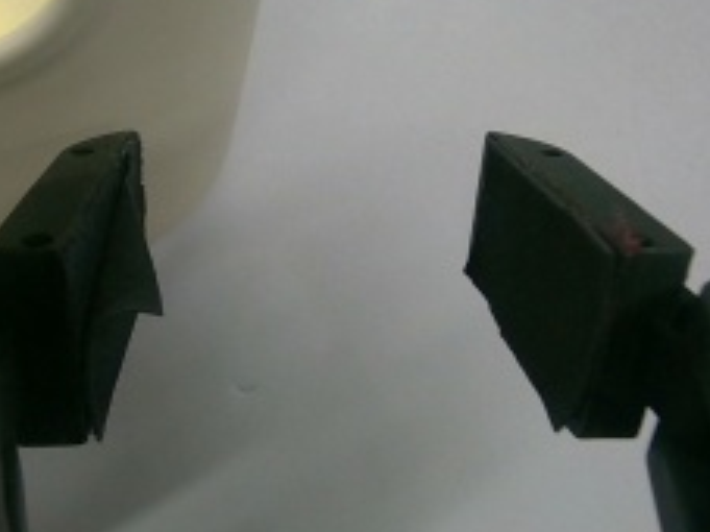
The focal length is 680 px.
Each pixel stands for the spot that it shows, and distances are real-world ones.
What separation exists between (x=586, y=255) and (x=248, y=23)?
0.141 m

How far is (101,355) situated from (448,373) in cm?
9.8

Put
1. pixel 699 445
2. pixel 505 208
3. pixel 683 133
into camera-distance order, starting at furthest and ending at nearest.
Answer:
1. pixel 683 133
2. pixel 505 208
3. pixel 699 445

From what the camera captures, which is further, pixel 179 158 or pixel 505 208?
pixel 179 158

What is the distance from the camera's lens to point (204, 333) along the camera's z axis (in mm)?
156

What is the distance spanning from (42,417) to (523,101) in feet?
0.560

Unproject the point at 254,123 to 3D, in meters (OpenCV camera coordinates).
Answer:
(-0.028, -0.039, 0.182)

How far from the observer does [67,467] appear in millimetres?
137

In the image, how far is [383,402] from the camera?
0.159 meters

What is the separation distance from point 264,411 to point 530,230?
0.079 m

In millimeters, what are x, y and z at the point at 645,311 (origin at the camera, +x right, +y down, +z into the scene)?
(33, 5, 83)

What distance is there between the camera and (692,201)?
0.680 ft

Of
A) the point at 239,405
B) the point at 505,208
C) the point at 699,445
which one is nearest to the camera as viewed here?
the point at 699,445

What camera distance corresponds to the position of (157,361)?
0.150m

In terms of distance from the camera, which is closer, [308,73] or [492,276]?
[492,276]

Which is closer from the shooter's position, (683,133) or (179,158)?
(179,158)

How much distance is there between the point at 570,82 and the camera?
0.711ft

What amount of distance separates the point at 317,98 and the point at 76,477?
116 mm

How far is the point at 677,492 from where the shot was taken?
0.254 feet

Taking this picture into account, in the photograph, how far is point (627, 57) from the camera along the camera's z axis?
22.7cm

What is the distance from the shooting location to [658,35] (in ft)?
0.772

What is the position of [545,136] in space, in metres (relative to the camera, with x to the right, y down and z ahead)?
(0.055, -0.038, 0.205)
